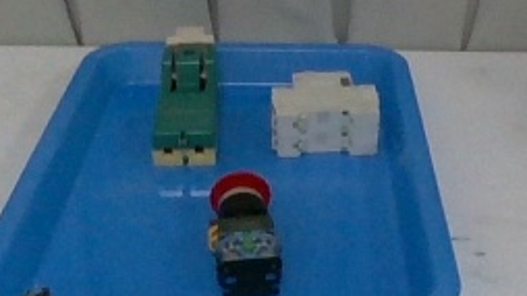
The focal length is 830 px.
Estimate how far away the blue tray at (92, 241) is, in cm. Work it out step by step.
Actual size ≈ 26.1 cm
Edge pixels: (20, 183), (439, 195)
Size in the image = √((439 − 20)² + (195 − 183)²) = 419 px
Distance from the camera = focal length × actual size / size in the image = 830 × 26.1 / 419 = 51.7 cm
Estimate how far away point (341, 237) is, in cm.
52.5
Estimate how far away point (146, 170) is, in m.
0.582
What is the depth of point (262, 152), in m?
0.609
